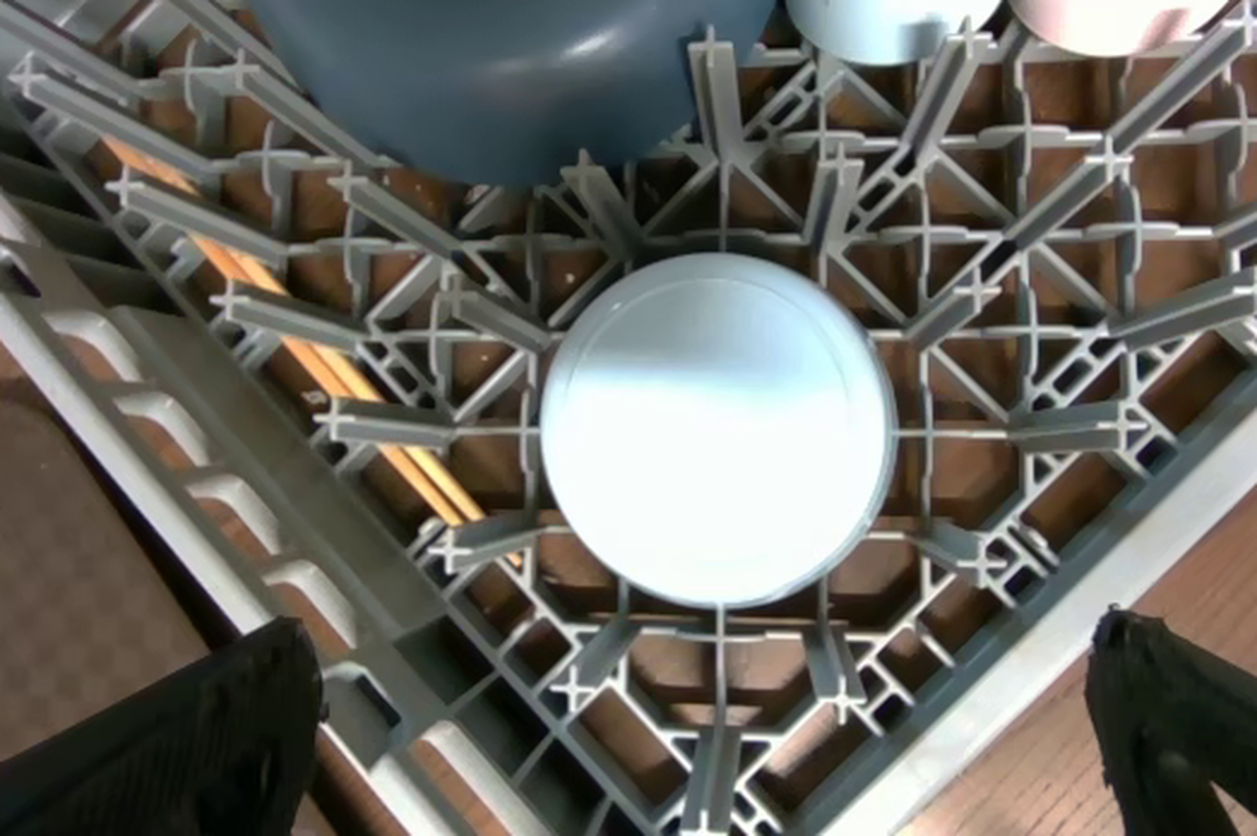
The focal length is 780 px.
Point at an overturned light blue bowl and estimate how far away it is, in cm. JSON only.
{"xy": [719, 428], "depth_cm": 21.9}
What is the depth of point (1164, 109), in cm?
25.2
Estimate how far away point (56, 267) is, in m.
0.277
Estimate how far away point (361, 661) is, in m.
0.241
